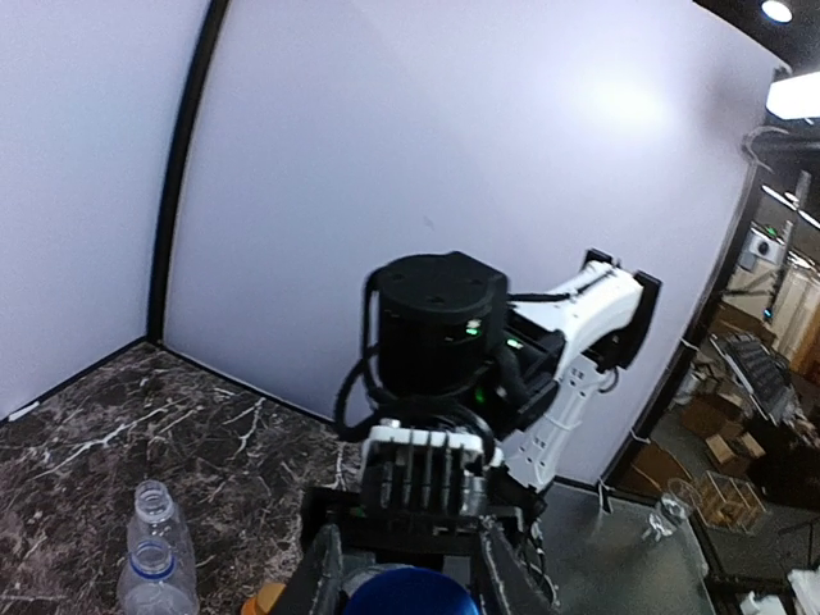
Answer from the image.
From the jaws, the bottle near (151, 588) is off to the left as seen in the photo.
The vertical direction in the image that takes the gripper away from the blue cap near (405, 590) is up.
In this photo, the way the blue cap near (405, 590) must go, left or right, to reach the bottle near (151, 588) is left.
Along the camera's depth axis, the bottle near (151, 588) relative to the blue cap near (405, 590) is farther.
